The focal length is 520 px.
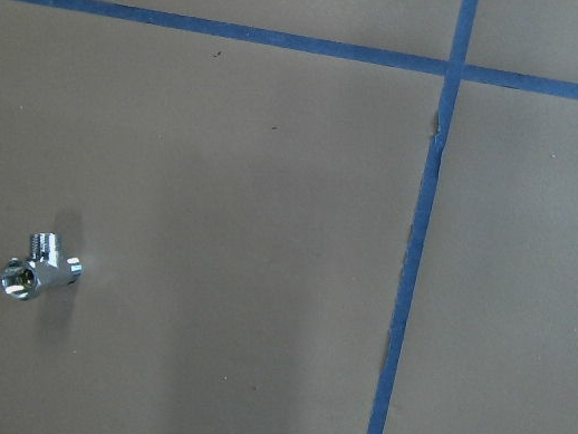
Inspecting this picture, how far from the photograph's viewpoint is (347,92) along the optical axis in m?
0.348

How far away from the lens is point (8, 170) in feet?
1.232

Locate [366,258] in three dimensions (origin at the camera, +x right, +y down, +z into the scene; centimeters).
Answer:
(5.2, 2.8, 34.7)

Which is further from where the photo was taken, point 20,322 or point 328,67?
point 20,322

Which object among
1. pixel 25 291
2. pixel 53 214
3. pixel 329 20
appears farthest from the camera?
pixel 53 214

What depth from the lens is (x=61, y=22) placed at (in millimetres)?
370

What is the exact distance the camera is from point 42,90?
1.220ft

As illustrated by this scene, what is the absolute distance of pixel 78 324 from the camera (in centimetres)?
37.0

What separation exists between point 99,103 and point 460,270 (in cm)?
27.5

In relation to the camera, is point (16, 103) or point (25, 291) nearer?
point (25, 291)

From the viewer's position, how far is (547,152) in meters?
0.334

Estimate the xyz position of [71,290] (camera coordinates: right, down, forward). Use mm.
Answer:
(-155, 53, 371)

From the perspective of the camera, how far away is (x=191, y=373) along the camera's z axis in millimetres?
361

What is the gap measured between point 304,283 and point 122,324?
13.3 cm

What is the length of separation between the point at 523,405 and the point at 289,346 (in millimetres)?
158

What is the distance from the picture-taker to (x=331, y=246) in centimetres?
35.0

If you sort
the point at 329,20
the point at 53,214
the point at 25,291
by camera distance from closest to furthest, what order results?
1. the point at 25,291
2. the point at 329,20
3. the point at 53,214

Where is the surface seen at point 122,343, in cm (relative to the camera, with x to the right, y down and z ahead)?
(-11.8, 8.9, 36.7)

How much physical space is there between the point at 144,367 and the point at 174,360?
0.074ft

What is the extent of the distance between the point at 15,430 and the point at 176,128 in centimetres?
24.8

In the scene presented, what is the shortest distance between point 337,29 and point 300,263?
0.529 ft

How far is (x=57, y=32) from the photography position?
0.370 m

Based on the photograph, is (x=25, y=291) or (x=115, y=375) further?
(x=115, y=375)
